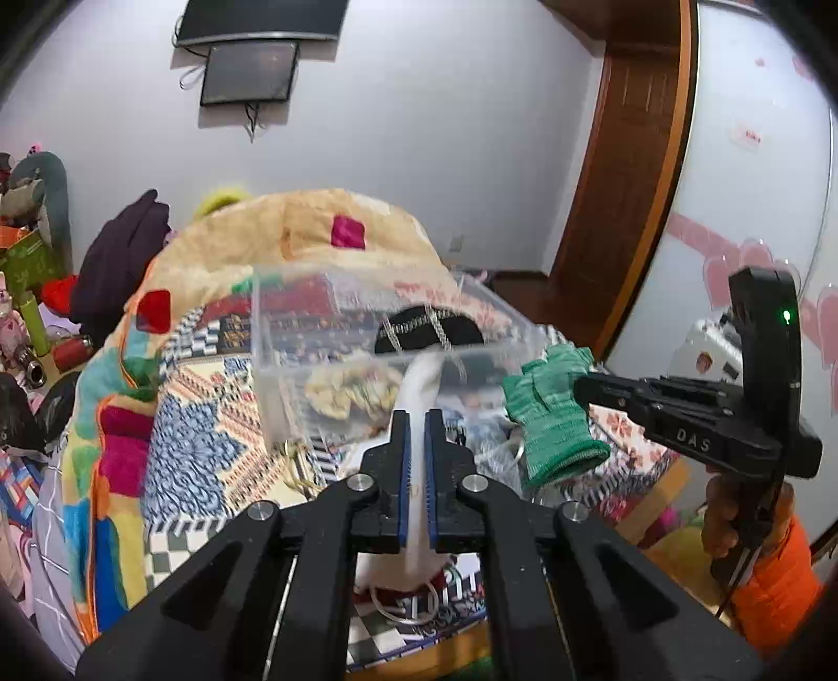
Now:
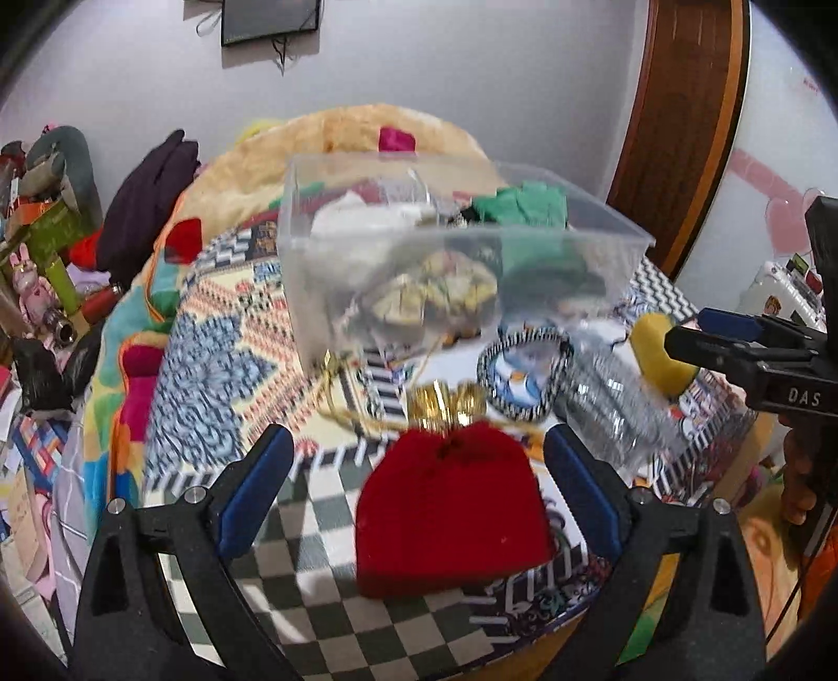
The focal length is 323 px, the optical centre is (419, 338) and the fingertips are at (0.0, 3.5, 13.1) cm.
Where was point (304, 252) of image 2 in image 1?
[271, 377]
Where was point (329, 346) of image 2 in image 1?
[286, 435]
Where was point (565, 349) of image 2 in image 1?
[460, 439]
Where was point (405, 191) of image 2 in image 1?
[349, 288]
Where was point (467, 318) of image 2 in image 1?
[384, 415]
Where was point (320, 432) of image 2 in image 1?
[281, 496]
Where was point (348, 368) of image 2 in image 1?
[300, 451]
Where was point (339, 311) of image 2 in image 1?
[291, 408]
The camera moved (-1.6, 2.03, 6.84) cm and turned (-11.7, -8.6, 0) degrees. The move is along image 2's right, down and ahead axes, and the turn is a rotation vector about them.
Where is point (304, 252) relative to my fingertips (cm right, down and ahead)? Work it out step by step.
Same point in image 1: (271, 377)
Lens distortion: too large to triangulate
Depth ≈ 11.9 cm
Right of the camera ≈ -4.6 cm
Down from the camera ≈ -3.4 cm
Offset = (right, down, depth) - fingertips = (-4.6, -3.4, 11.9) - (0.0, 3.5, 13.1) = (-4.6, -6.9, -1.2) cm
Between the fingers? no
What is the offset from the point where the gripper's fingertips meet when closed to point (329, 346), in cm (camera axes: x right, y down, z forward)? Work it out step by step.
Same point in image 1: (286, 435)
Lens distortion: too large to triangulate
Depth ≈ 16.5 cm
Right of the camera = (x - centre x) * depth / focal length = (329 - 419) * 16.5 / 323 = -4.6 cm
Down from the camera = (y - centre y) * depth / focal length = (346 - 338) * 16.5 / 323 = 0.4 cm
Offset = (right, down, depth) - fingertips = (-4.6, 0.4, 16.5) - (0.0, 3.5, 13.1) = (-4.6, -3.1, 3.4) cm
Between the fingers? no
